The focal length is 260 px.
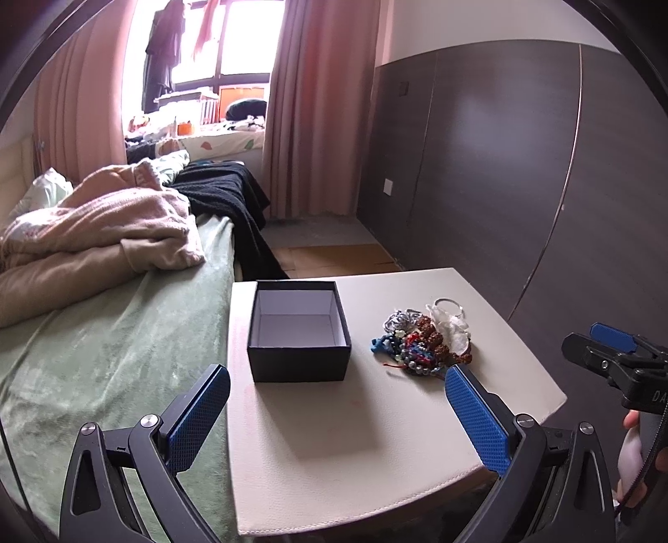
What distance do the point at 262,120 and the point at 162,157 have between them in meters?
0.695

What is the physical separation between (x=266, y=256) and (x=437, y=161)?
2.666 ft

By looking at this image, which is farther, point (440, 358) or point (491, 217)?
point (491, 217)

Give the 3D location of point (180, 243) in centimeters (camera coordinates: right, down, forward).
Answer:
(-30.4, -9.1, 43.3)

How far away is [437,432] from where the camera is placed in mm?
226

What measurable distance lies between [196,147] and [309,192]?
0.831 metres

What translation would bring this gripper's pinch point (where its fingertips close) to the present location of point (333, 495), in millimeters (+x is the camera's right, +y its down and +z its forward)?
(-2, 142, 39)

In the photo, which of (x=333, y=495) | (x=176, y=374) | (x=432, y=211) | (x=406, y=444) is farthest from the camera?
(x=432, y=211)

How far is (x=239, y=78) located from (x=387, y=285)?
2.532 metres

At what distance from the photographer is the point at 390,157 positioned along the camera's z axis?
4.252 feet

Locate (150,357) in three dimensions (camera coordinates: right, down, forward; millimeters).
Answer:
(-235, 85, 255)

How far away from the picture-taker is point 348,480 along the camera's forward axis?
18.3 centimetres

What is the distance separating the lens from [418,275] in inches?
18.61

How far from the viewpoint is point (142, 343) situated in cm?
26.8

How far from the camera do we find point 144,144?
45.53 inches

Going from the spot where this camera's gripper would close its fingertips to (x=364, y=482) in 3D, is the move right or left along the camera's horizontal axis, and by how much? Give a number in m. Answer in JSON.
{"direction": "right", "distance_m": 0.025}

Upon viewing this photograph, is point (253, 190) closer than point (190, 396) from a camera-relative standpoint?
No

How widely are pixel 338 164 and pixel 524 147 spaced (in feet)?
3.972

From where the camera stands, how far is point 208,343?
0.987 ft

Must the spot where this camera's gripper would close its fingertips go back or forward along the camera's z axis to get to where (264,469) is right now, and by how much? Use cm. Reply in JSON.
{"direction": "forward", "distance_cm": 5.2}

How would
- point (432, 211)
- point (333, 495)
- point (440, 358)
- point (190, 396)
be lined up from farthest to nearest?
point (432, 211) > point (440, 358) > point (333, 495) > point (190, 396)

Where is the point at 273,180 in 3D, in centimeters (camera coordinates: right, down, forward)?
(-39.0, -68.6, 147.2)

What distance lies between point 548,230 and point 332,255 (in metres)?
1.074

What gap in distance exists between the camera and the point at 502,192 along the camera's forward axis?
26.23 inches

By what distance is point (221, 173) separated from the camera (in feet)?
3.224

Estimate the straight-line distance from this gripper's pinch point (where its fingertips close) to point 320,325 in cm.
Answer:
21.0

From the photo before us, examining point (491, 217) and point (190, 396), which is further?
point (491, 217)
